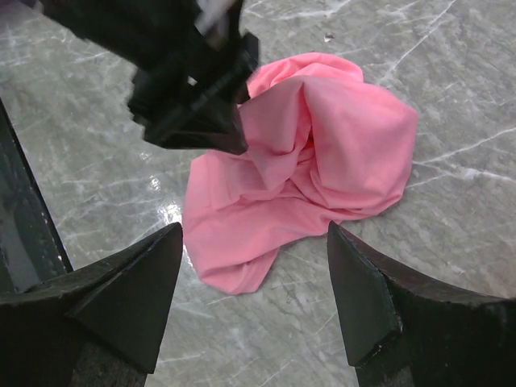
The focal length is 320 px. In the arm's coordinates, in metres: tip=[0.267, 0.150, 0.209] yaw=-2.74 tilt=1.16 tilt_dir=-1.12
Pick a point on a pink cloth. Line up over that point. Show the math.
Pink cloth: pixel (330, 137)
Going straight down, the gripper lands at: (284, 259)
Gap right in the image ≈ 0.047 m
Gap up in the image ≈ 0.094 m
Image right, in the arm's axes = (cos(yaw), sin(yaw)) = (cos(-2.74), sin(-2.74)) = (-0.920, -0.391)
Image up, in the arm's axes = (-sin(yaw), cos(yaw)) = (0.391, -0.920)
Move = gap right × image right + gap up × image up = 0.047 × (-0.920, -0.391) + 0.094 × (0.391, -0.920) = (-0.006, -0.105) m
New position = tip + move = (0.267, 0.150) + (-0.006, -0.105) = (0.261, 0.045) m
Length of the move = √((-0.006)² + (-0.105)²) = 0.105 m
Already lined up (within 0.02 m)? 0.105 ≥ 0.02, so no
